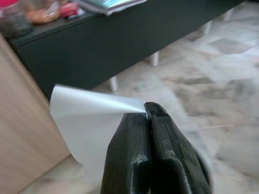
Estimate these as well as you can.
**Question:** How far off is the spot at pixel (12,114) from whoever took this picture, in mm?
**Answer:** 445 millimeters.

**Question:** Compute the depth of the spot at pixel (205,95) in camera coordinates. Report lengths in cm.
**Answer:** 97.3 centimeters.

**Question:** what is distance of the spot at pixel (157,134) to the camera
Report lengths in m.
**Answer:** 0.065 meters.

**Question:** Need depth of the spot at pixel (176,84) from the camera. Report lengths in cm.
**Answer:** 105.1 centimeters.

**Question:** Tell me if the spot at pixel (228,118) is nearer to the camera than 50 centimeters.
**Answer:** No.

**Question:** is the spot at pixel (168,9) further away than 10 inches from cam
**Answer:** Yes.

